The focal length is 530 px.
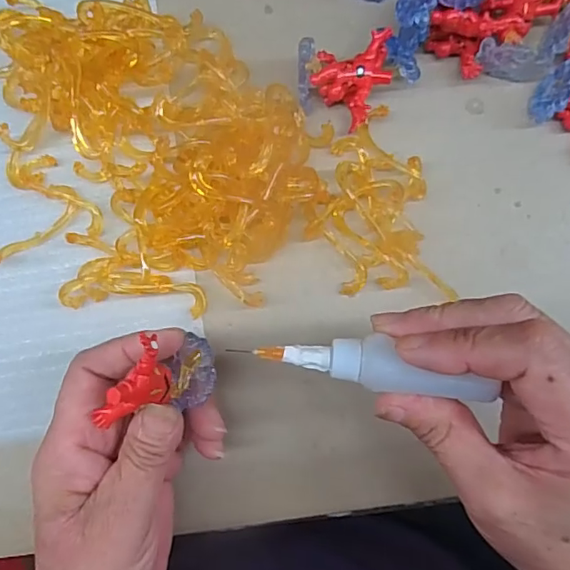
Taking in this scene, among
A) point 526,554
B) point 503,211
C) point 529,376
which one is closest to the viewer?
point 529,376

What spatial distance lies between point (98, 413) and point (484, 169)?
0.247m

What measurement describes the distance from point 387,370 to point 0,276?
0.694 feet

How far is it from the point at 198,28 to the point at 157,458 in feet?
0.791

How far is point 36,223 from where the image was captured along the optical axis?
11.29 inches

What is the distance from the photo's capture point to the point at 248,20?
321 millimetres

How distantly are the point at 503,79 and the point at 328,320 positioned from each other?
0.177m

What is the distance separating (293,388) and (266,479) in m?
0.051

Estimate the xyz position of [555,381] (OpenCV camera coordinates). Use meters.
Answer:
(0.084, 0.030, 0.174)

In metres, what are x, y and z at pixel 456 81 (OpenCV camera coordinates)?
(0.100, -0.121, 0.319)

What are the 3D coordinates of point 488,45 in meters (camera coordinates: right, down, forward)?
(0.112, -0.133, 0.298)

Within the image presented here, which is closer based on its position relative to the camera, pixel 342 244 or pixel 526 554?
pixel 526 554

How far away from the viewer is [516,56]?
0.296 metres

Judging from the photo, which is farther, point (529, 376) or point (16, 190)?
point (16, 190)

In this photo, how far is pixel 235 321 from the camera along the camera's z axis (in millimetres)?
294

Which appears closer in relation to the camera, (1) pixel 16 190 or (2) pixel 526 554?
(2) pixel 526 554

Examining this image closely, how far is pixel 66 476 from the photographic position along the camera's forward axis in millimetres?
211

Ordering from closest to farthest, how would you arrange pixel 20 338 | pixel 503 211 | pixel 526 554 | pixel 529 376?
pixel 529 376, pixel 526 554, pixel 20 338, pixel 503 211

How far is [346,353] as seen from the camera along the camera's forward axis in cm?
21.4

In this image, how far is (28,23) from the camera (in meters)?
0.278

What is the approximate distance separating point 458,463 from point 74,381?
0.521 ft

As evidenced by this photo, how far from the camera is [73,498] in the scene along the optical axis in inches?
8.22

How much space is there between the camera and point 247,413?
290mm
